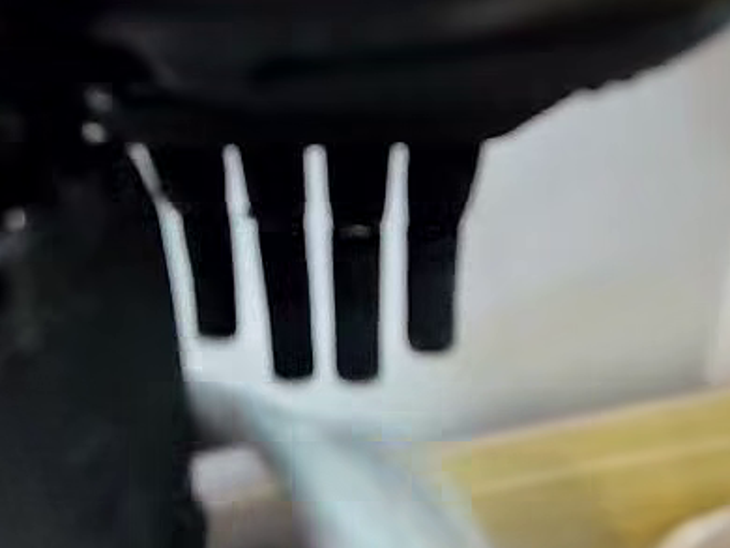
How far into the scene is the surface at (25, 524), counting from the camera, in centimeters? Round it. 6 centimeters, roughly.
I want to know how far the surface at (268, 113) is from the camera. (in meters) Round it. 0.06 meters.
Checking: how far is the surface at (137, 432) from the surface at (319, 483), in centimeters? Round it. Looks like 5 centimeters.
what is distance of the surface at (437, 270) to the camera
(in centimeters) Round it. I'd say 13 centimeters.
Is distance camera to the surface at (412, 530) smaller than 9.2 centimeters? Nope
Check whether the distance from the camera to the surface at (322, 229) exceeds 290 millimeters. Nope
